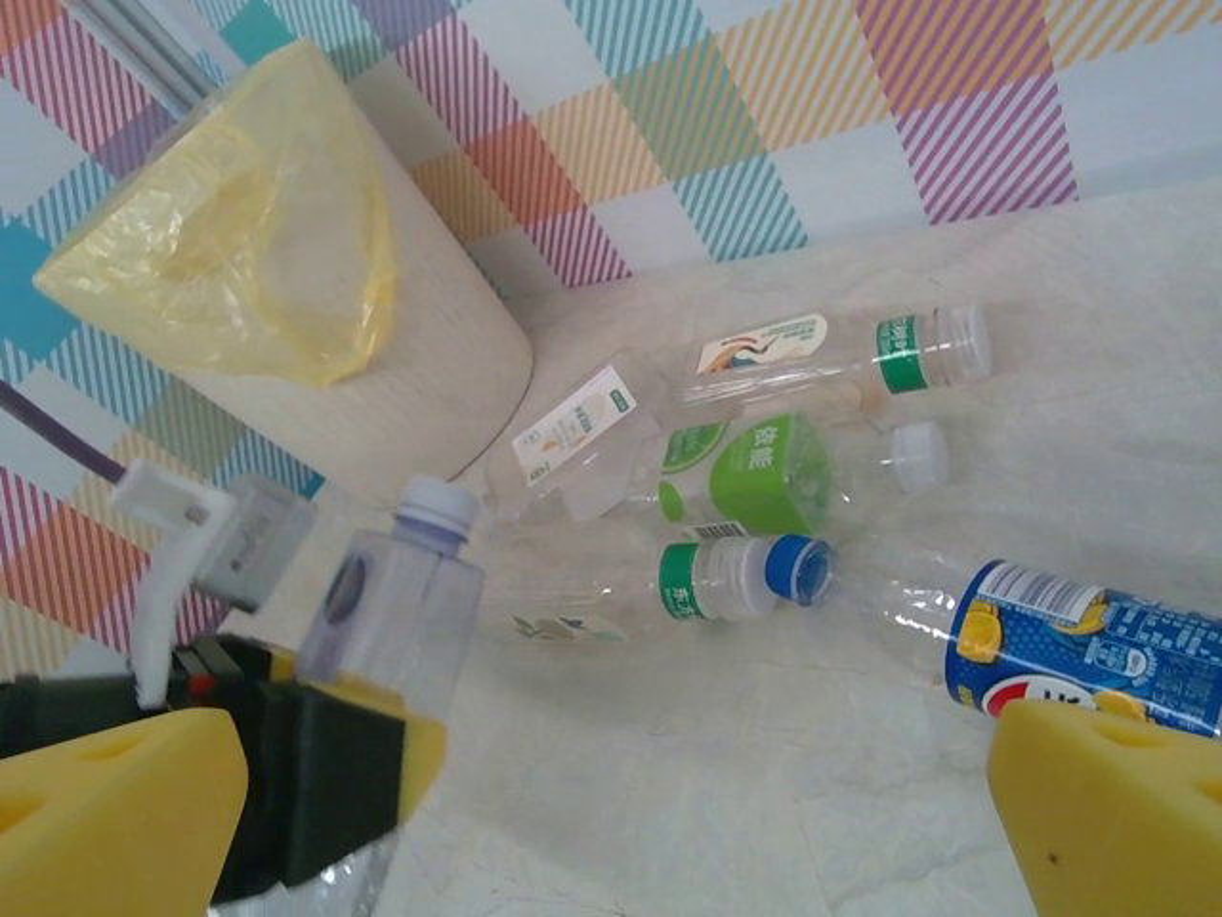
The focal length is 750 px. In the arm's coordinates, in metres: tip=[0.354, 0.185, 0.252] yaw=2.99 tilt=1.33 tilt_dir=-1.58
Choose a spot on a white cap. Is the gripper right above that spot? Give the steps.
White cap: pixel (919, 444)
Going straight down, the gripper lands: below the picture
Gap right in the picture ~ 0.050 m
Gap up in the picture ~ 0.214 m
Picture right, in the arm's axes = (cos(yaw), sin(yaw)) = (cos(2.99), sin(2.99)) = (-0.989, 0.151)
Picture up, in the arm's axes = (-sin(yaw), cos(yaw)) = (-0.151, -0.989)
Move = gap right * picture right + gap up * picture up = 0.050 * (-0.989, 0.151) + 0.214 * (-0.151, -0.989) = (-0.082, -0.204) m
New position = tip + move = (0.354, 0.185) + (-0.082, -0.204) = (0.272, -0.019) m
Length of the move = sqrt((-0.082)**2 + (-0.204)**2) = 0.220 m
Lined up (within 0.02 m)? 0.220 >= 0.02, so no
